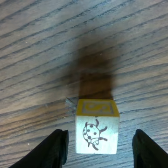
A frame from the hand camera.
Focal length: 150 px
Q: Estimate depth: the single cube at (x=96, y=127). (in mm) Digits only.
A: 101
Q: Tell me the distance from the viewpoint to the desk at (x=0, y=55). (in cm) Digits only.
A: 12.3
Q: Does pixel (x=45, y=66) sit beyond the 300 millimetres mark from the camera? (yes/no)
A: No.
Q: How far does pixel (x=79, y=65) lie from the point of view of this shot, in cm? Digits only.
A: 12.2
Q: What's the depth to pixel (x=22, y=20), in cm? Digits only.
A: 11.5
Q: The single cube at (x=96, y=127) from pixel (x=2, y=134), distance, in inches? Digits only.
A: 3.7
